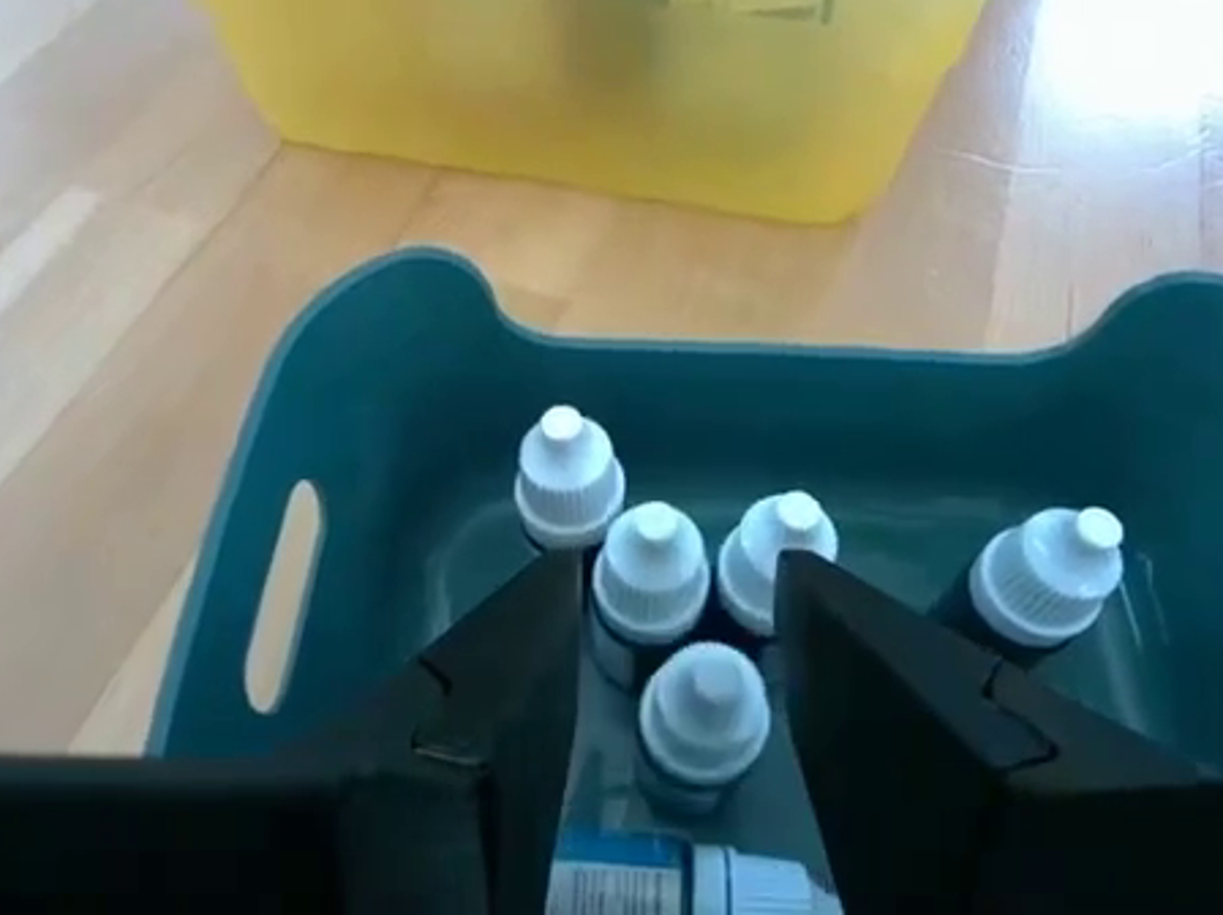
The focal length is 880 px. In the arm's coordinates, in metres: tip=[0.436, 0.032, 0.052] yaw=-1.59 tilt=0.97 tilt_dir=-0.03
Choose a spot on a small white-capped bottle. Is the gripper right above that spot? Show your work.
Small white-capped bottle: at (570, 488)
Where the gripper would land: (665, 641)
Error right in the picture ≈ -0.013 m
Error up in the picture ≈ 0.021 m
Picture right, in the arm's axes = (cos(yaw), sin(yaw)) = (cos(-1.59), sin(-1.59)) = (-0.019, -1.000)
Picture up, in the arm's axes = (-sin(yaw), cos(yaw)) = (1.000, -0.019)
Move = error right × picture right + error up × picture up = -0.013 × (-0.019, -1.000) + 0.021 × (1.000, -0.019) = (0.021, 0.013) m
Goal = tip + move = (0.436, 0.032) + (0.021, 0.013) = (0.457, 0.045) m
Distance to move = √(0.021² + 0.013²) = 0.025 m
Lined up (within 0.02 m)? 0.025 ≥ 0.02, so no
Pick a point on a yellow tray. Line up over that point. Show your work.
Yellow tray: at (625, 72)
Where the gripper would land: (665, 641)
Error right in the picture ≈ -0.004 m
Error up in the picture ≈ 0.135 m
Picture right, in the arm's axes = (cos(yaw), sin(yaw)) = (cos(-1.59), sin(-1.59)) = (-0.019, -1.000)
Picture up, in the arm's axes = (-sin(yaw), cos(yaw)) = (1.000, -0.019)
Move = error right × picture right + error up × picture up = -0.004 × (-0.019, -1.000) + 0.135 × (1.000, -0.019) = (0.135, 0.001) m
Goal = tip + move = (0.436, 0.032) + (0.135, 0.001) = (0.571, 0.033) m
Distance to move = √(0.135² + 0.001²) = 0.135 m
Lined up already (within 0.02 m)? 0.135 ≥ 0.02, so no
